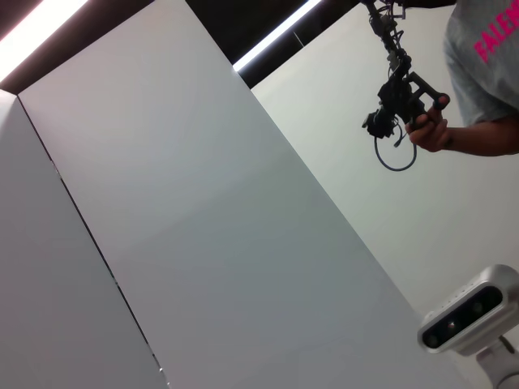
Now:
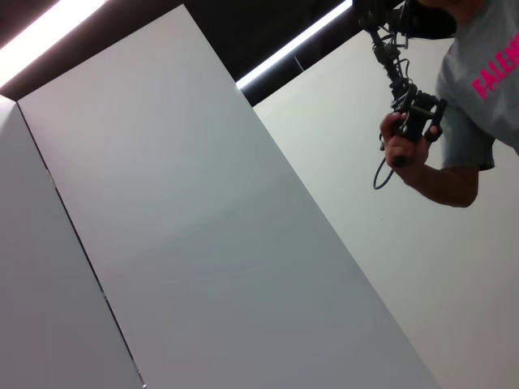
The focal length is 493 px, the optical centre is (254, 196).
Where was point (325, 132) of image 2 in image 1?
[328, 108]
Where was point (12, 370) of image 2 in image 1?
[30, 357]
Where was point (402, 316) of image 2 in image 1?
[412, 287]
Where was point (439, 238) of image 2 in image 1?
[447, 208]
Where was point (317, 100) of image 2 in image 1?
[318, 75]
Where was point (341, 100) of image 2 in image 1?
[343, 75]
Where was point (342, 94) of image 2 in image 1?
[343, 68]
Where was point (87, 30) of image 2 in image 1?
[83, 17]
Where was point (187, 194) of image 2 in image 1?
[190, 178]
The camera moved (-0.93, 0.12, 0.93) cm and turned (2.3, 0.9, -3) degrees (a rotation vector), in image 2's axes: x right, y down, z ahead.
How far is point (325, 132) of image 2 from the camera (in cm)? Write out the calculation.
Match in image 1: (328, 108)
Lens distortion: small
Corrected for the turn = (328, 108) rotated by (-2.3, -0.9, 3) degrees = (324, 132)
Shift in x = 324 - 325 = -1 px, too small to triangulate
Estimated depth ~ 321.0 cm
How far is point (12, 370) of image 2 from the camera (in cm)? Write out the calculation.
Match in image 1: (30, 357)
Lens distortion: small
Corrected for the turn = (30, 357) rotated by (-2.3, -0.9, 3) degrees = (9, 368)
Shift in x = 9 - 12 = -3 px, too small to triangulate
Estimated depth ~ 65.4 cm
